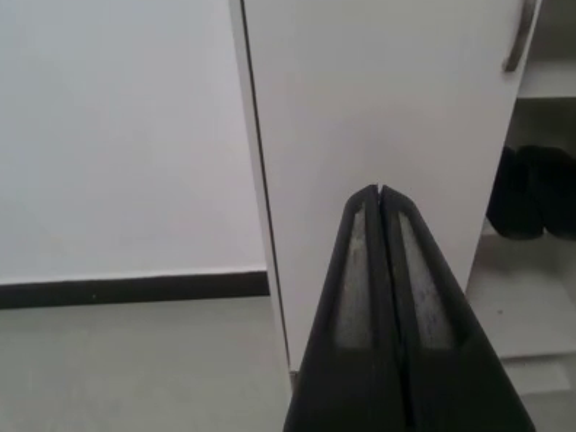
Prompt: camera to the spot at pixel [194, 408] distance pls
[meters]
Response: The depth is 0.859 meters.

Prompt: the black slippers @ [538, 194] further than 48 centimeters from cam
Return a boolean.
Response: true

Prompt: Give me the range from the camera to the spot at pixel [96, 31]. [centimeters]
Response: It's about 67.4 centimeters away.

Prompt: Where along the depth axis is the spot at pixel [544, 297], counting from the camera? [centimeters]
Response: Close to 79.4 centimeters.

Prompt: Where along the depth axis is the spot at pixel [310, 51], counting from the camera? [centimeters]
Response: 39.7 centimeters or so.

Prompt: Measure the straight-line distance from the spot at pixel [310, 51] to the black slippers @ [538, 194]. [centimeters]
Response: Estimated: 45.2 centimeters.

